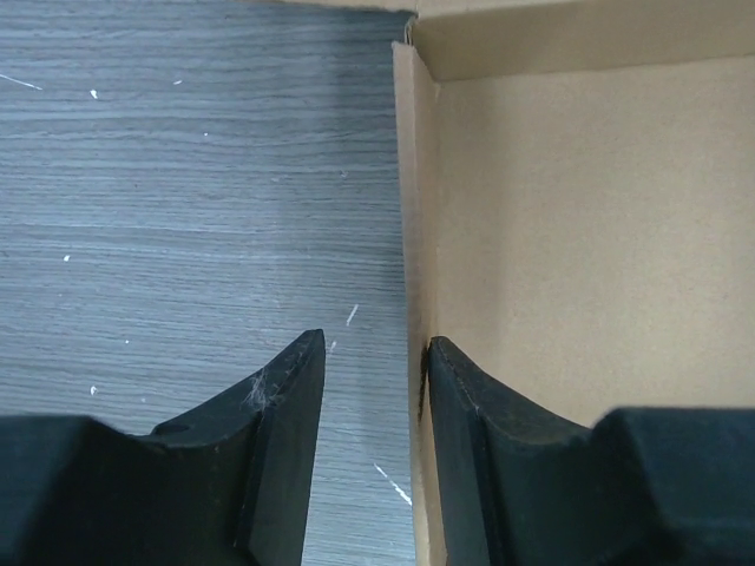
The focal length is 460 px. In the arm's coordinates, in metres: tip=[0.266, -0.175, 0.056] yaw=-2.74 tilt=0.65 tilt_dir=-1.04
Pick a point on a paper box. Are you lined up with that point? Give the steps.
Paper box: at (578, 132)
Spot straight below the gripper: (382, 300)
Offset right in the picture ≈ 0.071 m
Offset up in the picture ≈ 0.067 m
Picture right, in the arm's axes = (cos(yaw), sin(yaw)) = (cos(-2.74), sin(-2.74)) = (-0.920, -0.391)
Picture up, in the arm's axes = (-sin(yaw), cos(yaw)) = (0.391, -0.920)
Move = offset right × picture right + offset up × picture up = 0.071 × (-0.920, -0.391) + 0.067 × (0.391, -0.920) = (-0.039, -0.089) m
Target = tip + move = (0.266, -0.175) + (-0.039, -0.089) = (0.227, -0.264) m
Distance to move = √((-0.039)² + (-0.089)²) = 0.097 m
Lined up (within 0.02 m)? 0.097 ≥ 0.02, so no
